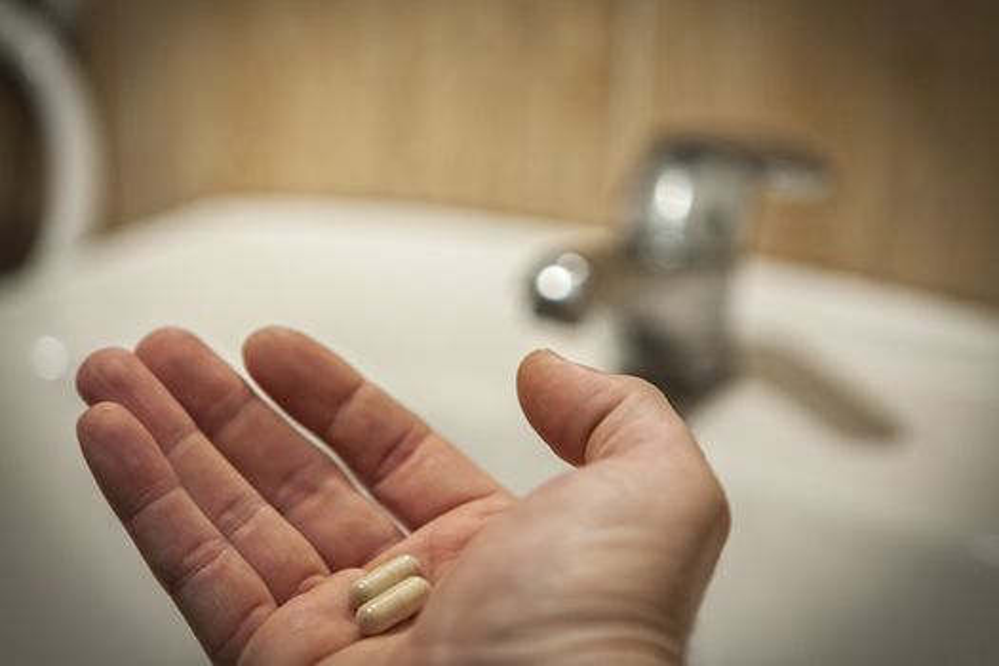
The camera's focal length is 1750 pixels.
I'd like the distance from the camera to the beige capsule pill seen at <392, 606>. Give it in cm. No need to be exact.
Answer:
43 centimetres.
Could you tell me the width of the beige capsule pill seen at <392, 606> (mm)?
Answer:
8 millimetres.
